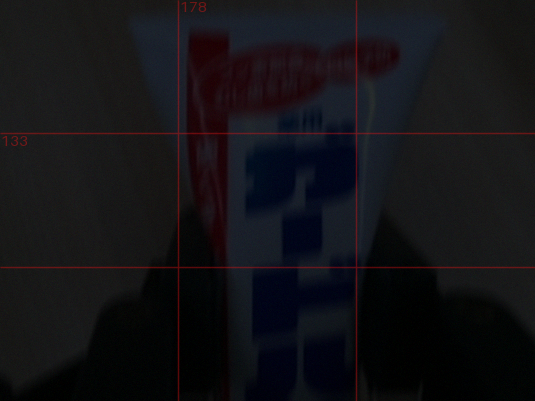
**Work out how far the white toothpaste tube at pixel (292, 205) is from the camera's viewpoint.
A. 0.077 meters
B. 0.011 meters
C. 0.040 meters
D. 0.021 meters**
A

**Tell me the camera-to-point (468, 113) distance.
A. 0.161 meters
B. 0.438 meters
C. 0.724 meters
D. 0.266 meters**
A

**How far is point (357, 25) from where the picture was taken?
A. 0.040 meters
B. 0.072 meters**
B

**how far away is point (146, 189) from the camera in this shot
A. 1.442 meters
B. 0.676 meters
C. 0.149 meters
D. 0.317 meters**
C

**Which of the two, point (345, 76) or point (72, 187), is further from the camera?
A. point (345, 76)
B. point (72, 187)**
B

